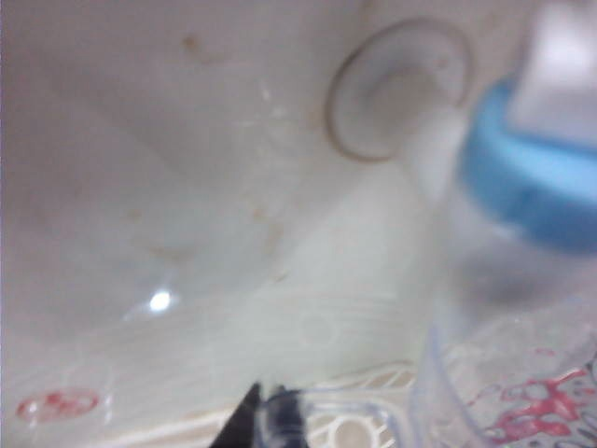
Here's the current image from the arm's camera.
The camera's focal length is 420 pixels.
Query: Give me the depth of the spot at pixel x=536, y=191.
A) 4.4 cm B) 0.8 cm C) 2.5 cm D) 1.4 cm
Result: A
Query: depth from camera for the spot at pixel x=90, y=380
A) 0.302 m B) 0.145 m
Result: B
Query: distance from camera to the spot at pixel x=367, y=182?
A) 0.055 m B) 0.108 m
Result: B
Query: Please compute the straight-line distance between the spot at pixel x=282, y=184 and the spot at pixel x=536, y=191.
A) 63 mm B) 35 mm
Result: A
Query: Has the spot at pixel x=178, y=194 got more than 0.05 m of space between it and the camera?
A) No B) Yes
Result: B
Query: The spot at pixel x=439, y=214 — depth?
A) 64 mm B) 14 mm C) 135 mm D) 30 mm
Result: A
